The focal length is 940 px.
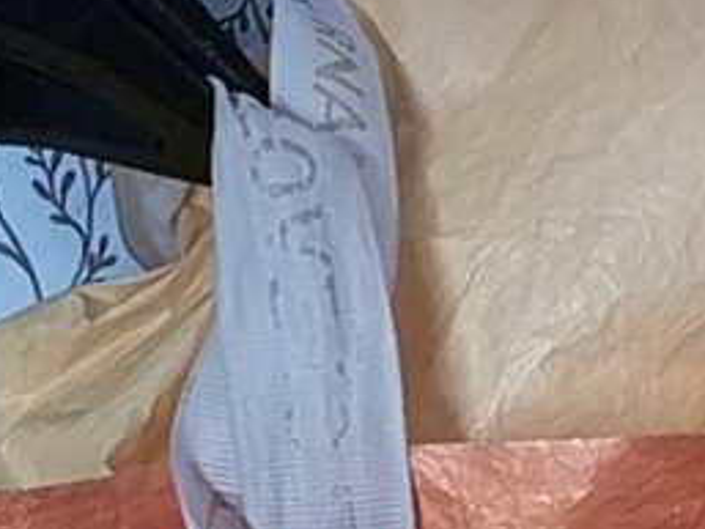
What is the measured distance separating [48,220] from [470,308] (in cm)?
13.3

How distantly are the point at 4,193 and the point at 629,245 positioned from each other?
0.165 m

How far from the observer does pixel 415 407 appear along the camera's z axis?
0.128 m

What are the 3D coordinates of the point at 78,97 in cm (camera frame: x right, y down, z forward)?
(-4.4, -2.7, 14.2)

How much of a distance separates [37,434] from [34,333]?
0.103 feet

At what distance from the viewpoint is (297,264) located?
4.74 inches

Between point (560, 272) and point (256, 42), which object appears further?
point (256, 42)

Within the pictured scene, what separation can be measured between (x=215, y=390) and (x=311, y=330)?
0.014 m

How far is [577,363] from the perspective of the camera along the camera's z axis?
0.404ft

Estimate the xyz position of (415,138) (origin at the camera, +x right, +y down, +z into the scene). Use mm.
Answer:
(11, -21, 157)

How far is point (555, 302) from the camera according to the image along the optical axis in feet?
0.411

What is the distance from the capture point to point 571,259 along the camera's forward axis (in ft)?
0.413

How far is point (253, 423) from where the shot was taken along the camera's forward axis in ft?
0.361

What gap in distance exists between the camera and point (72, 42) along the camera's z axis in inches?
4.59

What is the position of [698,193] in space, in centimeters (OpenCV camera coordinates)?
(4.7, -0.9, 12.1)

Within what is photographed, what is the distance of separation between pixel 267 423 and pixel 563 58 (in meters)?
0.078

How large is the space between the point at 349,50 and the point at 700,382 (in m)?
0.075

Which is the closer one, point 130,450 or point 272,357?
point 272,357

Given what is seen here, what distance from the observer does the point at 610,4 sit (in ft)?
0.474

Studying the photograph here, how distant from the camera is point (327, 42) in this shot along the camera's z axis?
0.146m

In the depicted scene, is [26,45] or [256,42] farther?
[256,42]
